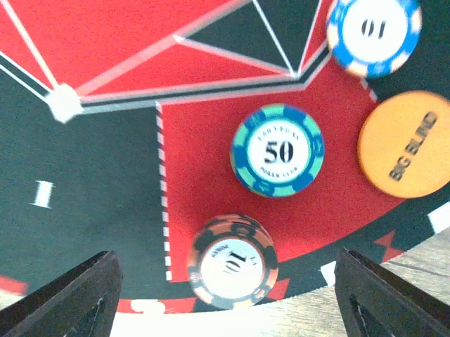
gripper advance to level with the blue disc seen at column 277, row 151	0.041 metres
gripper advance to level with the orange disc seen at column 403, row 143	0.049 metres
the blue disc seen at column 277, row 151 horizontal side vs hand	right
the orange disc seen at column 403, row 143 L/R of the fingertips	right
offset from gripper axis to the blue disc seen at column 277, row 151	0.021 metres to the right, 0.027 metres up
